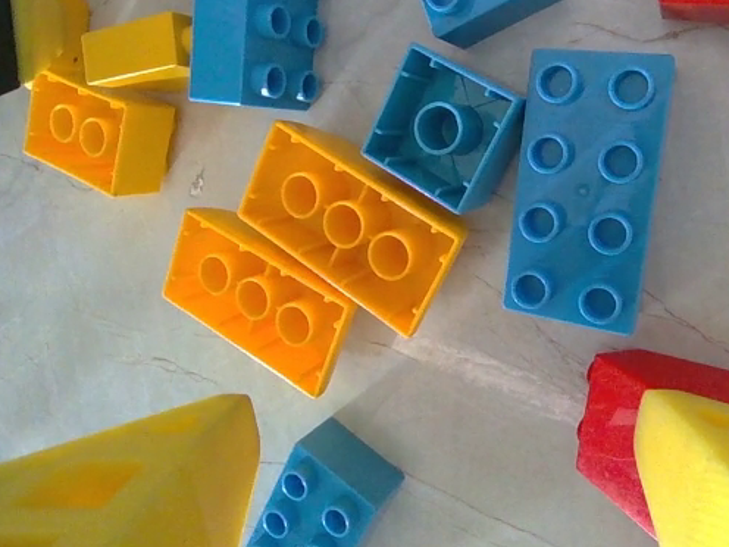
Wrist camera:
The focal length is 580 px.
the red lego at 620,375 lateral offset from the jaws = 4.2 cm to the right
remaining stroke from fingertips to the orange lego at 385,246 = 6.6 cm
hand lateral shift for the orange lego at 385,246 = 1.5 cm to the left
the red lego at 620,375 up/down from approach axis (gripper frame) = 2.3 cm down
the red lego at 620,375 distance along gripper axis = 3.6 cm
